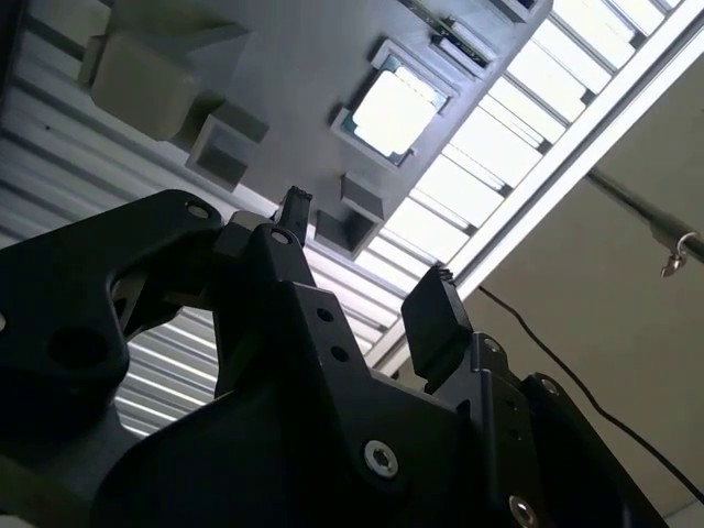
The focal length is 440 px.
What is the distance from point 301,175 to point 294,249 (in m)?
0.215

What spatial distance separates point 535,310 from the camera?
1407 mm

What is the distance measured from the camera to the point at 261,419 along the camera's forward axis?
0.228 feet

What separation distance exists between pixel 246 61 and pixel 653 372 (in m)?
1.804

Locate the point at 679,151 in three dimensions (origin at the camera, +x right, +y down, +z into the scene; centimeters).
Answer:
(87.0, -29.7, 114.2)

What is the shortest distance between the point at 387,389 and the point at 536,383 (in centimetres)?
5.2

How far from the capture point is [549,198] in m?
0.325

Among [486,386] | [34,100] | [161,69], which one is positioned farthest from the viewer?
[34,100]

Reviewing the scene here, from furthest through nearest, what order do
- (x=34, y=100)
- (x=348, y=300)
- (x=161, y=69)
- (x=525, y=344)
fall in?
(x=525, y=344) > (x=348, y=300) > (x=34, y=100) > (x=161, y=69)

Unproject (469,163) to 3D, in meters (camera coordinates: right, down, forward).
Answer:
(0.085, -0.072, 0.312)

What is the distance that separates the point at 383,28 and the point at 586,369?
5.292 feet

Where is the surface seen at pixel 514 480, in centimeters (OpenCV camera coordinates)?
(2.7, 3.6, 7.2)

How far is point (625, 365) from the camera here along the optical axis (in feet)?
5.039

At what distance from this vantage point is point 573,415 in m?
0.103

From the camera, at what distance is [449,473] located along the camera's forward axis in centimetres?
7.3

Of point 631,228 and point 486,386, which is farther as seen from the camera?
point 631,228

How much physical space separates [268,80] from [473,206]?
17.1 cm

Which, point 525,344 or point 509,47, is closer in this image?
point 509,47

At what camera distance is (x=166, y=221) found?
9.4 cm

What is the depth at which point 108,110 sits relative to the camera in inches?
5.91

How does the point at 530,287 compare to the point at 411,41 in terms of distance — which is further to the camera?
the point at 530,287

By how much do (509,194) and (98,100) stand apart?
0.272m

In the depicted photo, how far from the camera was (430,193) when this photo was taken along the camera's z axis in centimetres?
32.3
